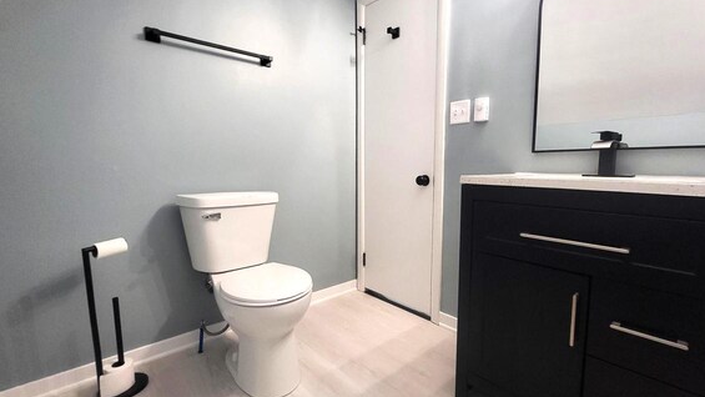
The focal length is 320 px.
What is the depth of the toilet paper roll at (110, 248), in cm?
124.6
